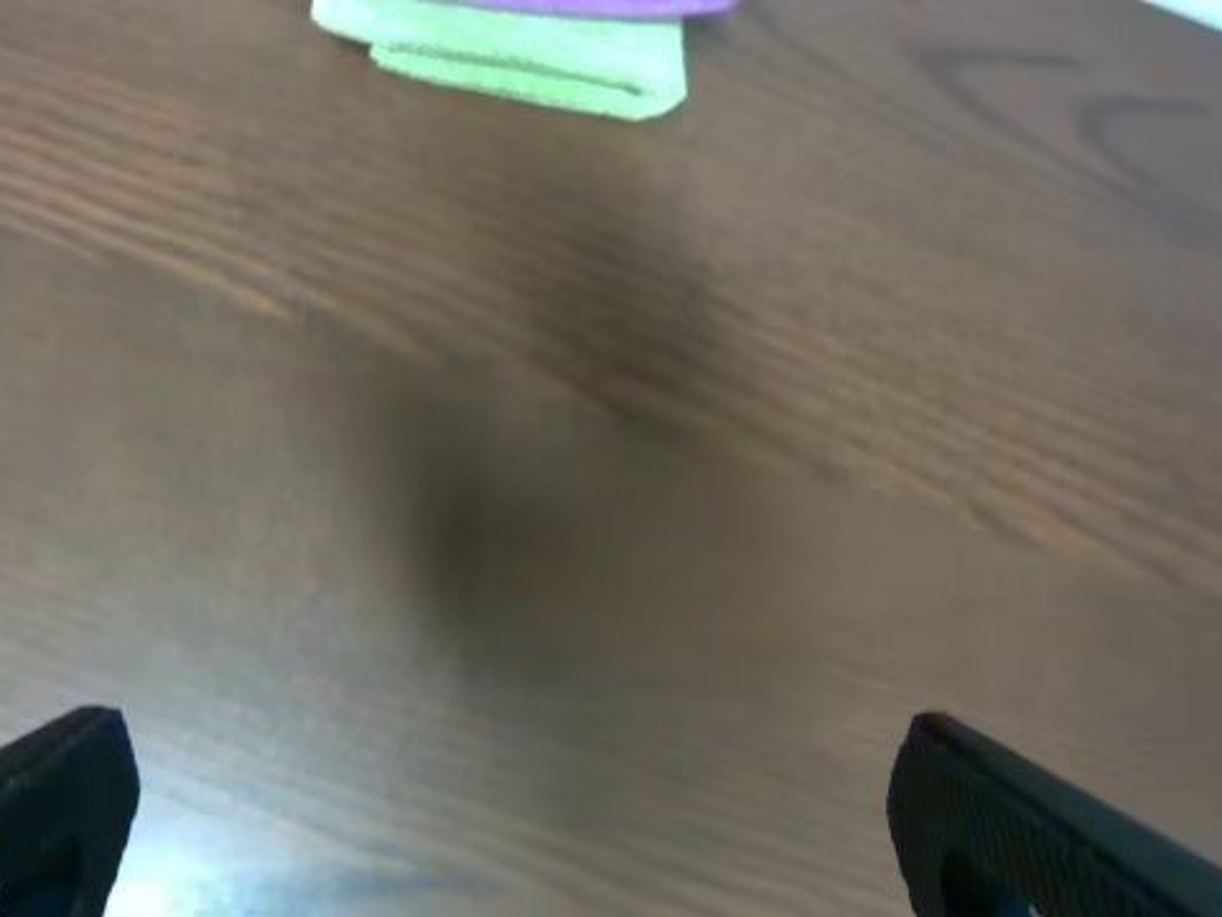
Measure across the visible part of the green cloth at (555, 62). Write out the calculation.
Actual size ≈ 13.6 cm
Edge pixels: (373, 49), (682, 71)
Apparent size = √((682 − 373)² + (71 − 49)²) = 310 px
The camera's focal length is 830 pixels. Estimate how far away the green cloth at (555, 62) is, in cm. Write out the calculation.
Depth = focal length × actual size ÷ apparent size = 830 × 13.6 ÷ 310 = 36.4 cm
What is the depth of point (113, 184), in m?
0.329
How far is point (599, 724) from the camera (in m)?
0.307
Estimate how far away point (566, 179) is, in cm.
37.1
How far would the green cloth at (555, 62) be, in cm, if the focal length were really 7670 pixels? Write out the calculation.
Depth = focal length × actual size ÷ apparent size = 7670 × 13.6 ÷ 310 = 336.5 cm
